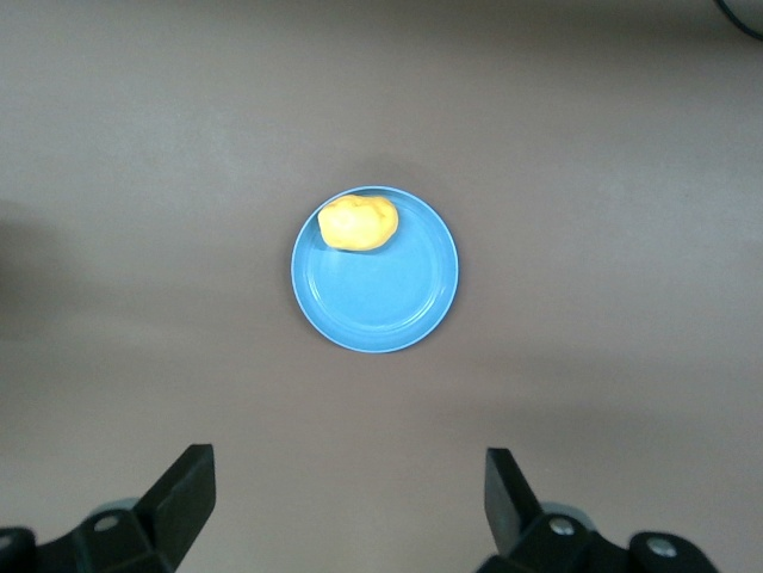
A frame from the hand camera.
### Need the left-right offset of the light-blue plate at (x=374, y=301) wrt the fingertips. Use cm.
0.3 centimeters right

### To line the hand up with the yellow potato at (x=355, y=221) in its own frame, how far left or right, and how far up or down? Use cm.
1.7 centimeters left, 9.3 centimeters up

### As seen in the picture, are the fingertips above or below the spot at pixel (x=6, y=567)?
above

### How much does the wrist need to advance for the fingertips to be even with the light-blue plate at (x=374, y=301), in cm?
about 40.5 centimeters

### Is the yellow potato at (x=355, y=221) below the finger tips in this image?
no

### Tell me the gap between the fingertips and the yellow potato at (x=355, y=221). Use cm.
about 37.2 centimeters

